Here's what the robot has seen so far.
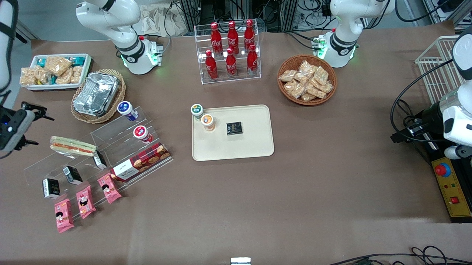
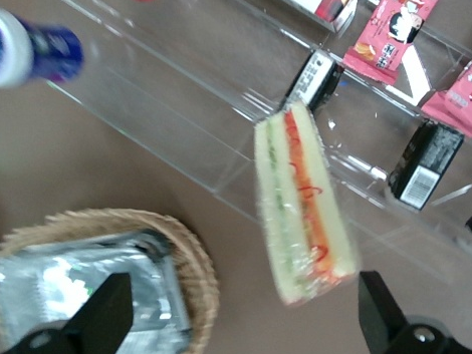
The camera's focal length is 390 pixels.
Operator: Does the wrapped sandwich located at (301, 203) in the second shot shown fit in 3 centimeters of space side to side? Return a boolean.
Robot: false
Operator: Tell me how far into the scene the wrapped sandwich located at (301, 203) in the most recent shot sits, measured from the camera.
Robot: around 26.1 centimeters
